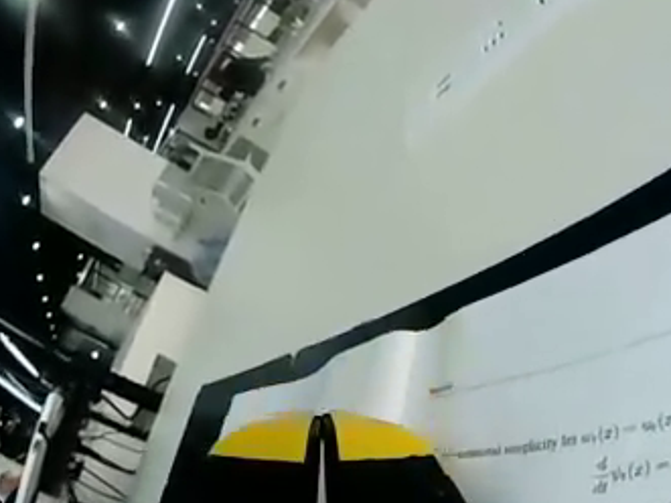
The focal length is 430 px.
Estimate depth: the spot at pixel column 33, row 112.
About 127.7 in from the camera.
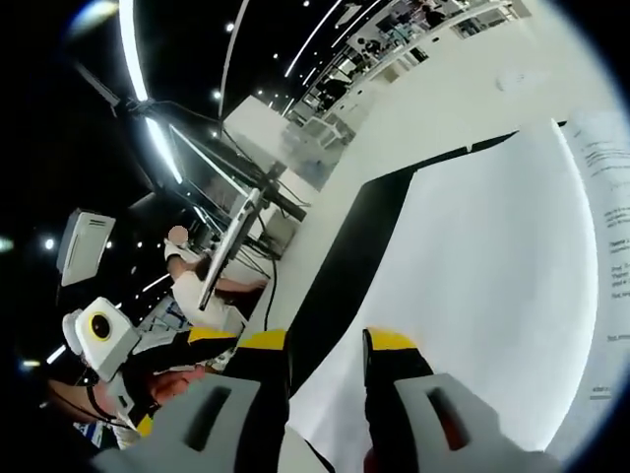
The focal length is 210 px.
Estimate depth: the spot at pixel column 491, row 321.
About 3.0 in from the camera.
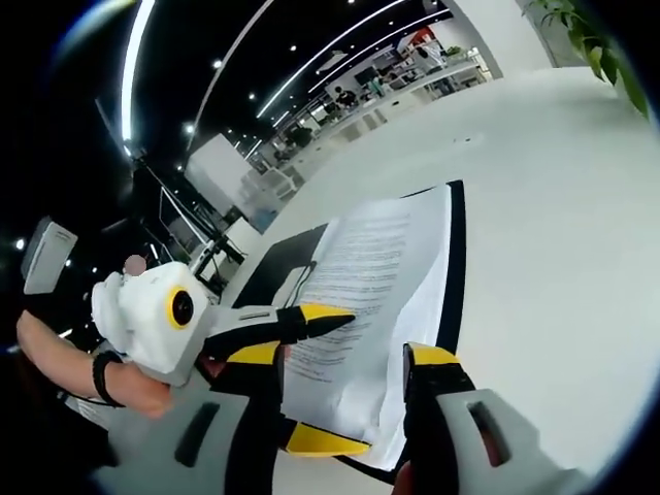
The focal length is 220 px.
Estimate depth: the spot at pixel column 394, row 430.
About 3.9 in from the camera.
